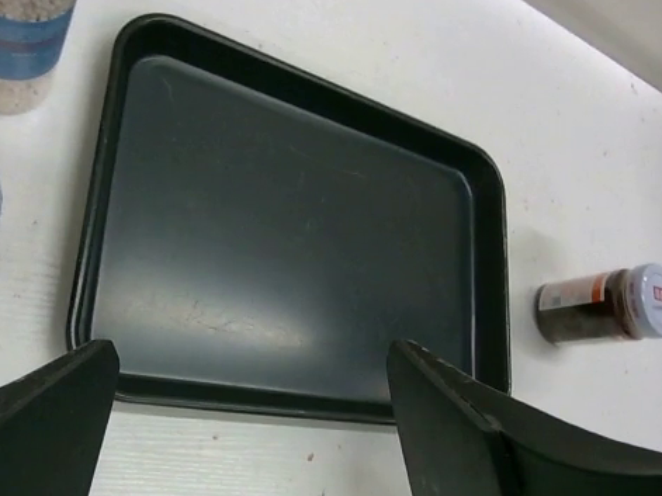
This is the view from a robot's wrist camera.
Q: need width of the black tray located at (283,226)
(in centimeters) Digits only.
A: 23.7
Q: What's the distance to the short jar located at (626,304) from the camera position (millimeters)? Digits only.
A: 435
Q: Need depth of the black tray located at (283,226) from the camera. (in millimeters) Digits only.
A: 387
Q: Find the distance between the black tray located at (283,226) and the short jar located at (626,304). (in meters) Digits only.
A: 0.286
